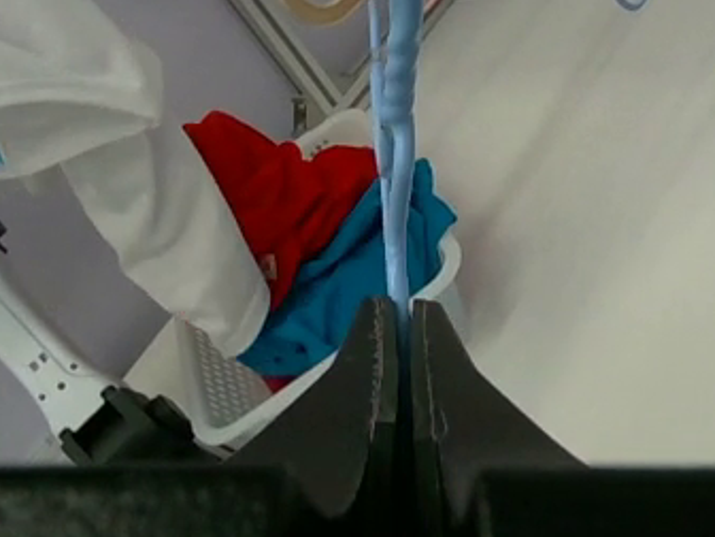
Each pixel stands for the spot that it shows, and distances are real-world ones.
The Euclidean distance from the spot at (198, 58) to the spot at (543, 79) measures 414 mm.
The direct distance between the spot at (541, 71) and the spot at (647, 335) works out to 418 mm.
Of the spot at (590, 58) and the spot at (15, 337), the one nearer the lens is the spot at (15, 337).
